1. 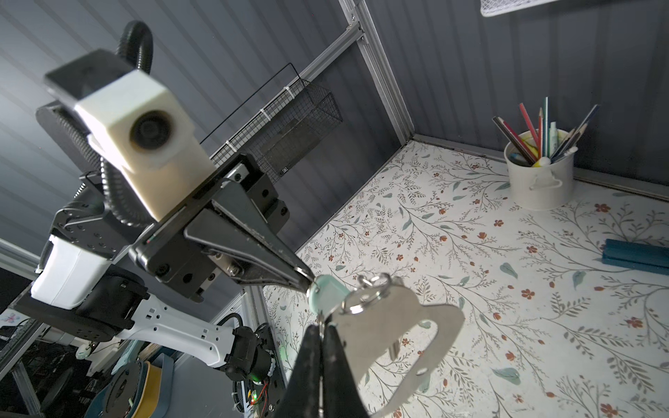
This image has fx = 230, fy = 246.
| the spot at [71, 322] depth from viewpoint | 32cm |
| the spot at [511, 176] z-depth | 45cm |
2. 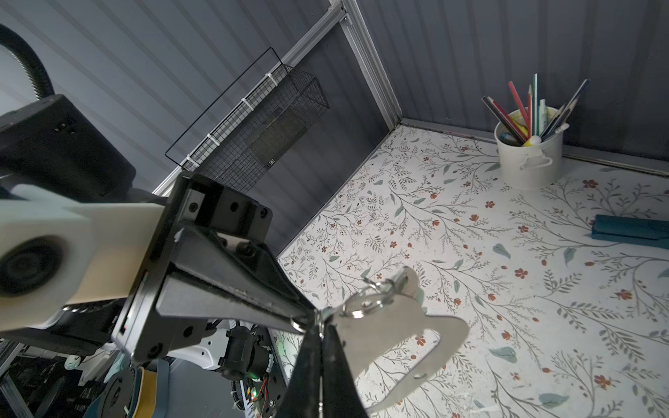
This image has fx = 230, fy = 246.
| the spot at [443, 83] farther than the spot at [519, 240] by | 18cm |
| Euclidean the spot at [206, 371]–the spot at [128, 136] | 63cm |
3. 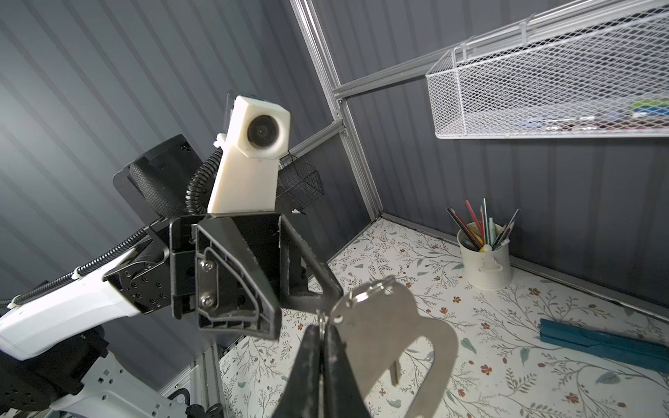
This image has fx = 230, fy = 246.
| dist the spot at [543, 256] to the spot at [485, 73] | 44cm |
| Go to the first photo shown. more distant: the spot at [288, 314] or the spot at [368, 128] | the spot at [368, 128] |
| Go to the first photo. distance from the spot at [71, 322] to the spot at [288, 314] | 44cm |
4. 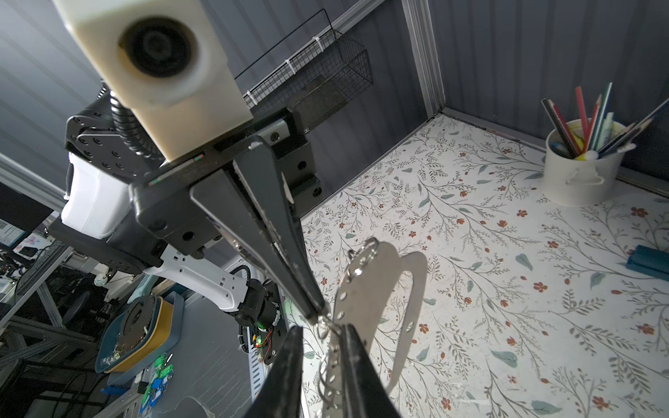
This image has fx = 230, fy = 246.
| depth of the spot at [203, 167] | 12cm |
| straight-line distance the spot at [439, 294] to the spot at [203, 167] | 49cm |
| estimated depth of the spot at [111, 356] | 77cm |
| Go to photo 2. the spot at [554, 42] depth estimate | 38cm |
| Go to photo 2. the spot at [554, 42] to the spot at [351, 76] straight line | 47cm |
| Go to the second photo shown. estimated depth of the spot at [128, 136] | 54cm |
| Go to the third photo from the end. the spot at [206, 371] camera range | 68cm |
